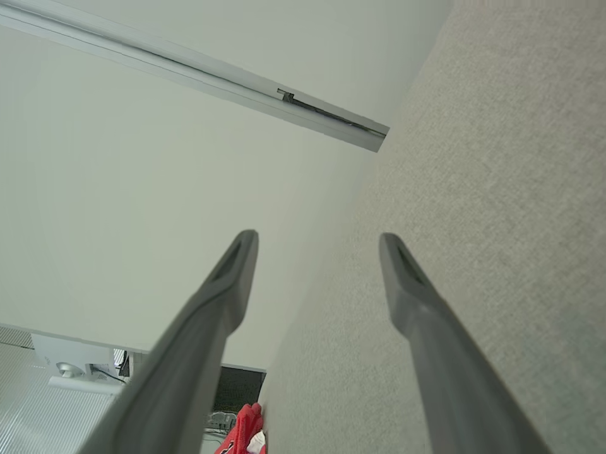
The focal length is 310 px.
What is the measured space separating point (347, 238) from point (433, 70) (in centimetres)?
20.8

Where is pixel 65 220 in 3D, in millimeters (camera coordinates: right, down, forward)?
(-618, -18, 830)

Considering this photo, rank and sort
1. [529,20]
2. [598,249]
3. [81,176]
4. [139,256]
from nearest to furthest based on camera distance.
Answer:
1. [598,249]
2. [529,20]
3. [81,176]
4. [139,256]

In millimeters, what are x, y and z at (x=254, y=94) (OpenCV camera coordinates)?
(-100, -273, 637)

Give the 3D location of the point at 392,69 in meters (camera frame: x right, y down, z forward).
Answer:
(0.176, -0.311, 0.591)

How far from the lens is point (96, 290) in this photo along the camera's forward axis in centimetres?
98.3

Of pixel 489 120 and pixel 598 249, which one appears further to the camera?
pixel 489 120

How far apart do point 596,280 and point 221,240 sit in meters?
0.822

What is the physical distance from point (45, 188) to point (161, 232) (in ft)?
0.936

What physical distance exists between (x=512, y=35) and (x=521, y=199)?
0.124 metres

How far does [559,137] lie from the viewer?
141 millimetres

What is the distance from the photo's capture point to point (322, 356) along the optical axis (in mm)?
352

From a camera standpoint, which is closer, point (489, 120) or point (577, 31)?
point (577, 31)

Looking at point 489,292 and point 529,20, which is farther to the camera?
point 529,20

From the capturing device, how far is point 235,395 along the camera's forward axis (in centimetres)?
233.2

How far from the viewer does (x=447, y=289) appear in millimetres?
188

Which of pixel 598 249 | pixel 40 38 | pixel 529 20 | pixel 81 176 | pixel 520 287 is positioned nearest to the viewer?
pixel 598 249

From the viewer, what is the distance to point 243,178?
2.445 ft

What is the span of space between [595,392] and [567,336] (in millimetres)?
22

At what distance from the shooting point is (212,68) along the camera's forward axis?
23.91 inches

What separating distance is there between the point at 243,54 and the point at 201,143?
21.2cm

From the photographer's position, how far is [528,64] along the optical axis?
172 millimetres

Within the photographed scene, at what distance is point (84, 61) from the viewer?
0.606 m
